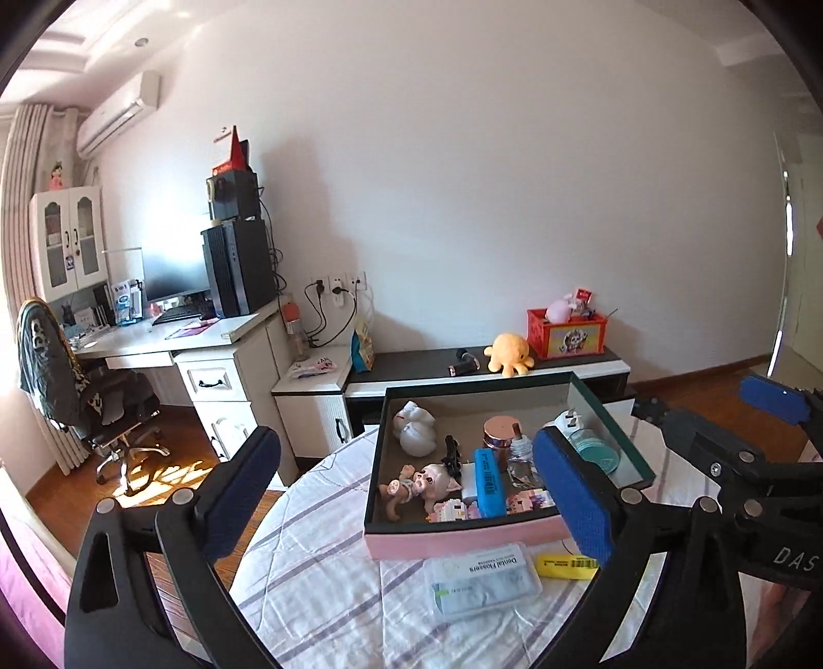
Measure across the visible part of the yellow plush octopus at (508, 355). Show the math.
Real size ~ 17.5 cm
Edges: (487, 360), (531, 350)
Size in the image = sqrt((531 - 487)**2 + (360 - 350)**2) = 45 px
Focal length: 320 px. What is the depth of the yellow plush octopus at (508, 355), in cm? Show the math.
Depth = focal length * real size / size in the image = 320 * 17.5 / 45 = 124.4 cm
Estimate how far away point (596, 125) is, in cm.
104.6
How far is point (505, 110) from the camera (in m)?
1.077
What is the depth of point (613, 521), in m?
0.054
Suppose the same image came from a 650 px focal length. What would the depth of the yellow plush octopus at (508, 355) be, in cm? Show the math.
Depth = focal length * real size / size in the image = 650 * 17.5 / 45 = 252.8 cm
